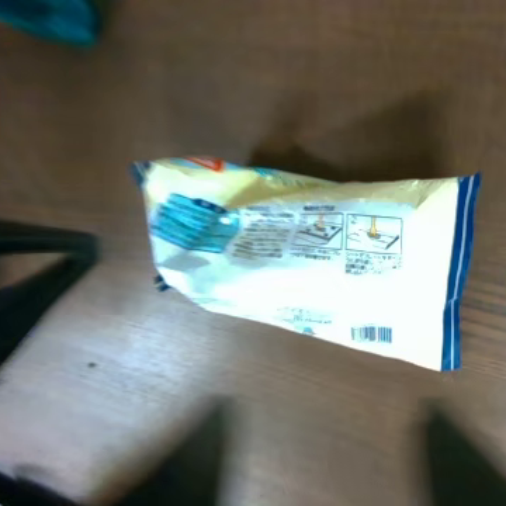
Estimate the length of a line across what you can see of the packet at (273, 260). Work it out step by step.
Real span: about 19.0 cm
Edges: (152, 253), (467, 273)
Span in pixels = sqrt((467 - 152)^2 + (273 - 253)^2) = 316 px
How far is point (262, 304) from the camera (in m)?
0.28
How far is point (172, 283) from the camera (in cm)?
28.7
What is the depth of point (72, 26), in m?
0.33
